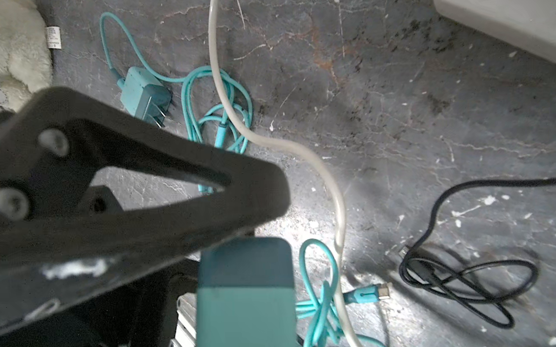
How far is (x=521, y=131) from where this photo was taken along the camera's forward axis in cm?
17.4

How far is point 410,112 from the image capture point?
19.9 cm

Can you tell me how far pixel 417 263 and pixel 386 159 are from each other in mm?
70

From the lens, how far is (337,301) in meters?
0.213

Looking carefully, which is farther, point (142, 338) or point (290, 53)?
point (290, 53)

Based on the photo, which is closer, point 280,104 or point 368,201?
point 368,201

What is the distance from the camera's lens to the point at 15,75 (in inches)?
14.65

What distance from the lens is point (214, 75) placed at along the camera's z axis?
10.05 inches

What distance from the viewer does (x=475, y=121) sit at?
0.184 meters

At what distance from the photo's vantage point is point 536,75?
170 mm

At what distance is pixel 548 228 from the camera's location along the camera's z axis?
173 millimetres

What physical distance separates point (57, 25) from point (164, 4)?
0.214m

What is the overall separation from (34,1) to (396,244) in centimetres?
54.8

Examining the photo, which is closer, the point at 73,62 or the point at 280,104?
the point at 280,104

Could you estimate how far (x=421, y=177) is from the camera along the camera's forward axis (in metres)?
0.199

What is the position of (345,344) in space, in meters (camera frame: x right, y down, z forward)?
(0.056, 0.136, 0.235)

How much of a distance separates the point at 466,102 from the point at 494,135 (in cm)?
2.3

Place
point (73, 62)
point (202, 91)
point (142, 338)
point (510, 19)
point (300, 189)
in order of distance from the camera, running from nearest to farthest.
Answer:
point (142, 338)
point (510, 19)
point (300, 189)
point (202, 91)
point (73, 62)

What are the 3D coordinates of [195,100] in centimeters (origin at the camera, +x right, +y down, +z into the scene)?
(-8.2, -6.6, 28.1)

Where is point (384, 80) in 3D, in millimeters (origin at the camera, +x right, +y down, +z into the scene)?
(69, -56, 204)

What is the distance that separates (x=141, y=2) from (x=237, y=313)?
33.0 cm

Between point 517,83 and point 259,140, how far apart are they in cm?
16.3

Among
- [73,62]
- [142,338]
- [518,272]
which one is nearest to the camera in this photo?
[142,338]
